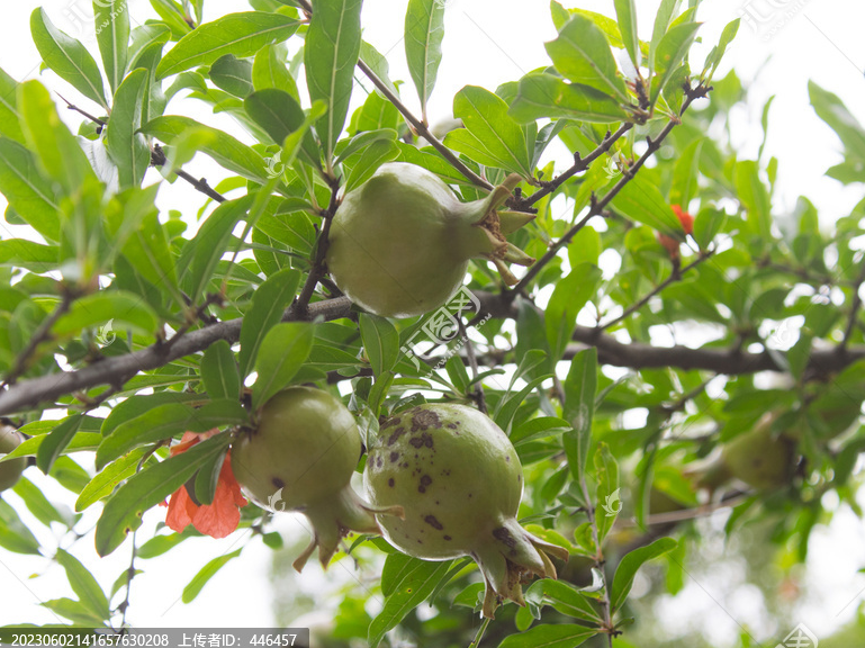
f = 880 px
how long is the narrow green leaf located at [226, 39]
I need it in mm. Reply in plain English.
56 millimeters or so.
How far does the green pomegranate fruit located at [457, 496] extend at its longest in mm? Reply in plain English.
I'd put the green pomegranate fruit located at [457, 496] at 80 millimeters.
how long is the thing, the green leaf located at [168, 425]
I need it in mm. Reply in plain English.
Roughly 48 millimeters at its longest.
